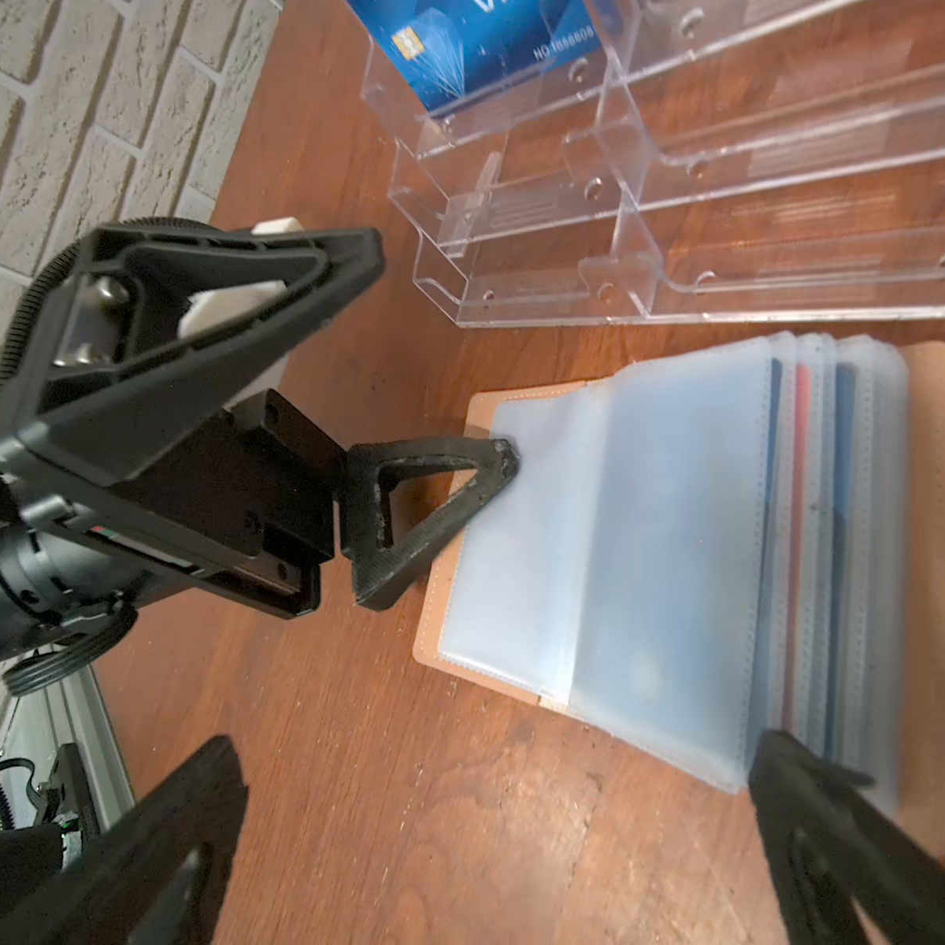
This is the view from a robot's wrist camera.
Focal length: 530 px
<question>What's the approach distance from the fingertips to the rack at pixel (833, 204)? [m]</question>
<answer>Estimated 0.099 meters.</answer>
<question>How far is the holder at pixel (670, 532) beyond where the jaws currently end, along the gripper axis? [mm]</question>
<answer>49 millimeters or so.</answer>
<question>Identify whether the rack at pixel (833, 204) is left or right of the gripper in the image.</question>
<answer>Right, judging by the image.</answer>
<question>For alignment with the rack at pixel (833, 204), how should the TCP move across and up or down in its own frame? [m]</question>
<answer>Move the gripper 0.091 meters right and 0.082 meters up.</answer>
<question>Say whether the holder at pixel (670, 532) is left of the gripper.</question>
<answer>Nope.</answer>
